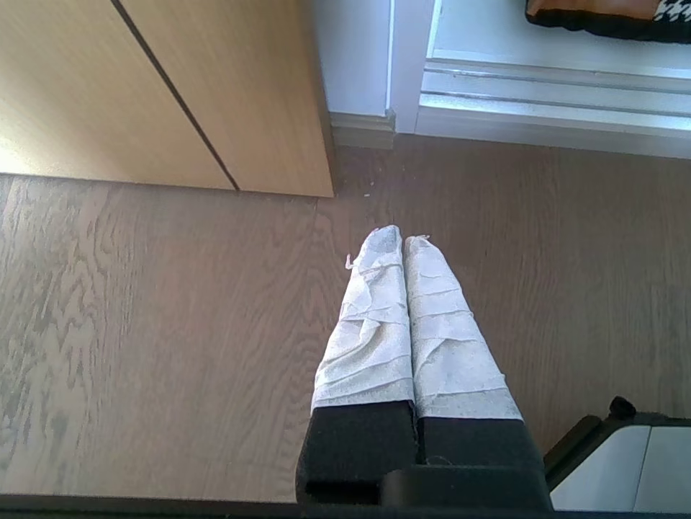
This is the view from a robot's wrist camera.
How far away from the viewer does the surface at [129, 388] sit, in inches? I'd say 27.7 in.
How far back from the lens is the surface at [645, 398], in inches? That's 26.3 in.
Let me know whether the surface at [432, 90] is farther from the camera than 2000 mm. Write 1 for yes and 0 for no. 0
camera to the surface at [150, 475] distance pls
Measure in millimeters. Roughly 671 mm.
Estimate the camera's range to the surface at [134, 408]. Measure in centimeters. 69.7 cm or so.
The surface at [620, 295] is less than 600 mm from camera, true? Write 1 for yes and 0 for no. 0
